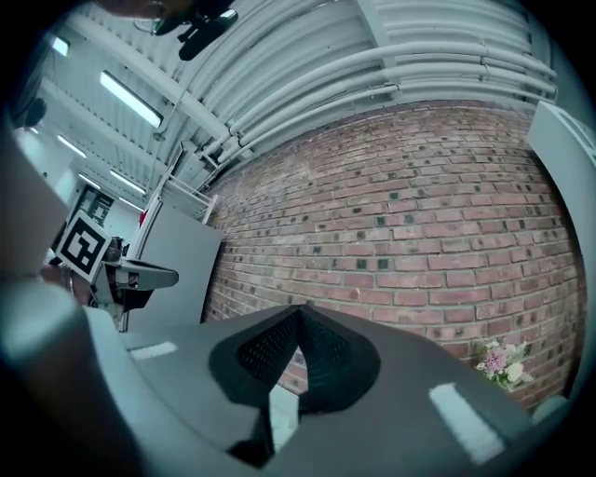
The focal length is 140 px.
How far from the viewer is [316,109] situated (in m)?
0.882

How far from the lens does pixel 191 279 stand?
2.524ft

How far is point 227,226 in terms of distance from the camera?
3.818ft

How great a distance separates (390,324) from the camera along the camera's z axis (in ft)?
1.190

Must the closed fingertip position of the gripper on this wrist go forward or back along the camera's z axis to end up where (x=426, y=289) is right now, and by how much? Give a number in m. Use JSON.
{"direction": "forward", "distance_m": 0.238}

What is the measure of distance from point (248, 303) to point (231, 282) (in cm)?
22.8

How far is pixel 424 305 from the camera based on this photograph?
0.330 meters

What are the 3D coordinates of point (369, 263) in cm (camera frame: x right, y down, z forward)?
(25.3, 10.1, 48.1)

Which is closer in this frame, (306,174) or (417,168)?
(417,168)

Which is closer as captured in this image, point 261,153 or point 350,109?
point 350,109

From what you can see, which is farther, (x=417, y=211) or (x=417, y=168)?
(x=417, y=168)

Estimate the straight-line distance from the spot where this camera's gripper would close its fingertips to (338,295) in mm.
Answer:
448

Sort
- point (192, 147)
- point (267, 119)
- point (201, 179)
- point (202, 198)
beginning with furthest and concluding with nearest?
point (201, 179), point (192, 147), point (202, 198), point (267, 119)

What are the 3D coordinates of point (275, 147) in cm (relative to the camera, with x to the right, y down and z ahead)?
(-26.6, -93.4, 133.0)

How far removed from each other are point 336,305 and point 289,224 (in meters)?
0.474

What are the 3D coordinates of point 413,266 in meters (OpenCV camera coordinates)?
(0.383, 0.105, 0.392)

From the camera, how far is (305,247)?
653 millimetres

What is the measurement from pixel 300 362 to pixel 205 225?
988mm

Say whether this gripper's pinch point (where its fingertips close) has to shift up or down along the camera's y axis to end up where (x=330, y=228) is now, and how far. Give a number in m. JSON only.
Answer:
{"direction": "up", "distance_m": 0.085}

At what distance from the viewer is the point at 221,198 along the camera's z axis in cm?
156.1

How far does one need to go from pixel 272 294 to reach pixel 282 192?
0.643m

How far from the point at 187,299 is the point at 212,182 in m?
2.036

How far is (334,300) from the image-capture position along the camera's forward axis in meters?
0.493

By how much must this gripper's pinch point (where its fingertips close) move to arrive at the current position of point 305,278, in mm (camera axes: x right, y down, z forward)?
(31, 130, 486)

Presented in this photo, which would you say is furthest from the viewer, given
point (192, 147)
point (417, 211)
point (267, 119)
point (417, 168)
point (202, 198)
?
point (192, 147)

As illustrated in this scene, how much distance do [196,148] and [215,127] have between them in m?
0.624

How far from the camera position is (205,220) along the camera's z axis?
4.334 ft
